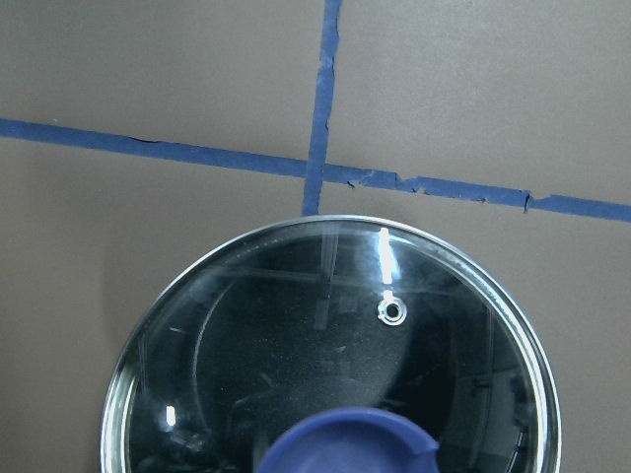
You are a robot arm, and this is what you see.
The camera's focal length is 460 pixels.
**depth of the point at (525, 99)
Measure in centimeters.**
26.8 centimeters or so.

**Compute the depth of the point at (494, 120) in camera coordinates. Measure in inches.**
It's 10.5 inches away.

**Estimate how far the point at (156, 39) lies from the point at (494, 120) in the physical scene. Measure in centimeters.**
Roughly 19.8 centimeters.

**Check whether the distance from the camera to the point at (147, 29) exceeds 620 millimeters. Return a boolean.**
False

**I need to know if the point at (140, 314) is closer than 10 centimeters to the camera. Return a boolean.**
False

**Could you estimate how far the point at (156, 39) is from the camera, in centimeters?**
Its depth is about 25.7 centimeters.

